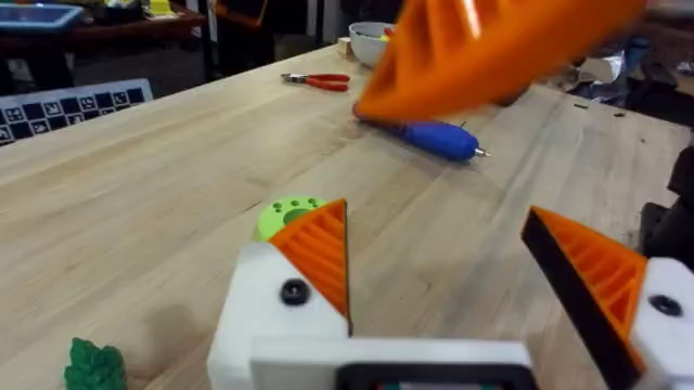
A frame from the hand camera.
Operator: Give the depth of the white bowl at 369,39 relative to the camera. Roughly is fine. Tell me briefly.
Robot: The distance between the lens and the white bowl at 369,39 is 81 centimeters.
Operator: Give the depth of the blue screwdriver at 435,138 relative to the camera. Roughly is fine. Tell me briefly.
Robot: The distance between the lens and the blue screwdriver at 435,138 is 56 centimeters.
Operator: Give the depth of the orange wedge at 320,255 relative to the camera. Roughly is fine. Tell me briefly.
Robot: The distance between the lens and the orange wedge at 320,255 is 16 centimeters.
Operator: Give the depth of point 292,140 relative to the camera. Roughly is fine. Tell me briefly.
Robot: The distance between the lens and point 292,140 is 58 centimeters.
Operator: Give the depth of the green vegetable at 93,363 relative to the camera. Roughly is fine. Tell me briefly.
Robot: The distance between the lens and the green vegetable at 93,363 is 26 centimeters.
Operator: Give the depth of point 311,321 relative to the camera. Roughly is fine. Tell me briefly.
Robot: The distance between the lens and point 311,321 is 13 centimeters.
